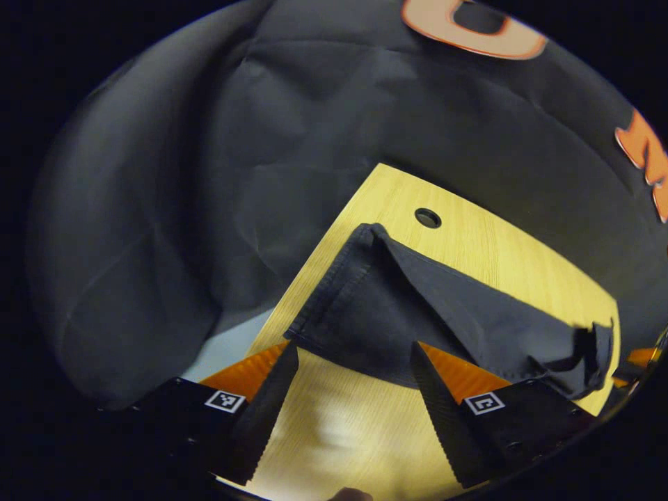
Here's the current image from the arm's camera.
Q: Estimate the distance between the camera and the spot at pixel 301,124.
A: That's 439 mm.
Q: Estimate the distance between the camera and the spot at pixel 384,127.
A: That's 388 mm.
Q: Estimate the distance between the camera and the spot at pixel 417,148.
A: That's 396 mm.
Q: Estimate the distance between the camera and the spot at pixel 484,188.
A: That's 383 mm.
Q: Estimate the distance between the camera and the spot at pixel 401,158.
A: That's 443 mm.
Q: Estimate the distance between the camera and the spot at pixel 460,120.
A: That's 286 mm.
